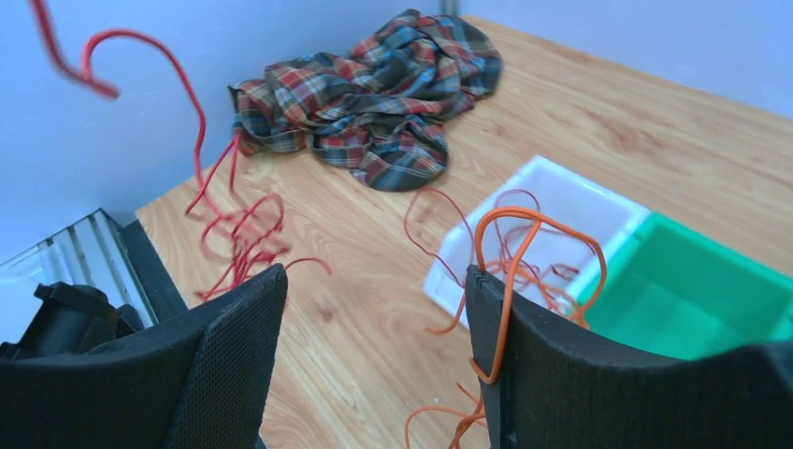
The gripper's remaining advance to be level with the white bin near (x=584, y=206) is 18.9 cm.
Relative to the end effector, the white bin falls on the right.
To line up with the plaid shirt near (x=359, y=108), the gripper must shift left.
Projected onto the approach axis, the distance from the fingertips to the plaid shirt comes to 38.3 cm.
